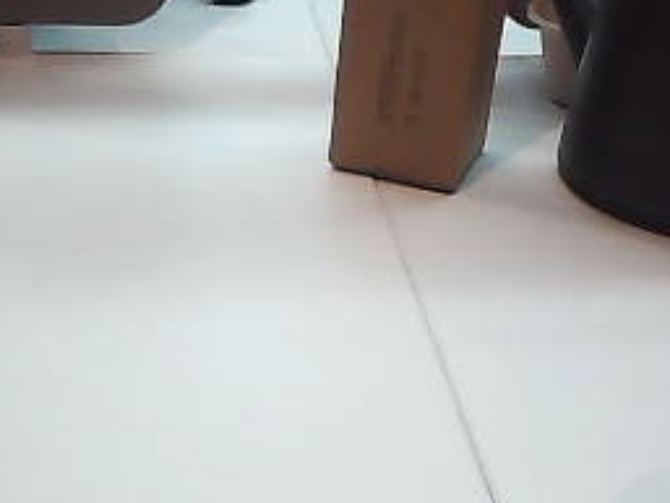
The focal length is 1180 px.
The camera's distance to pixel (381, 207) comes out to 57 centimeters.
Between pixel (196, 27) and pixel (449, 27), the one closer to the camera is pixel (449, 27).
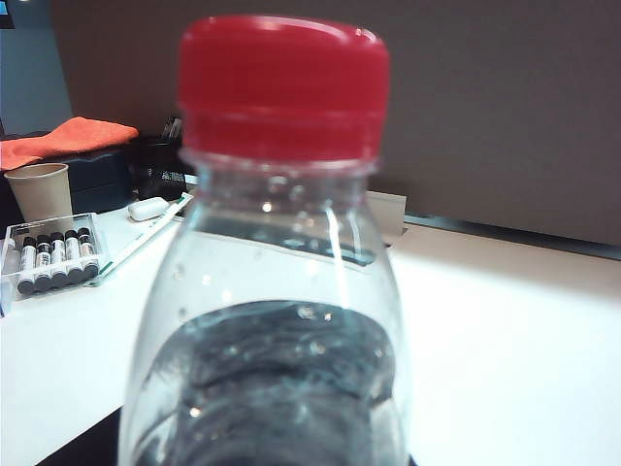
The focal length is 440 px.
The camera's distance to the white table @ (506, 329) comes out to 40 centimeters.
Between pixel (178, 124) and pixel (13, 59), the one closer to the camera is pixel (178, 124).
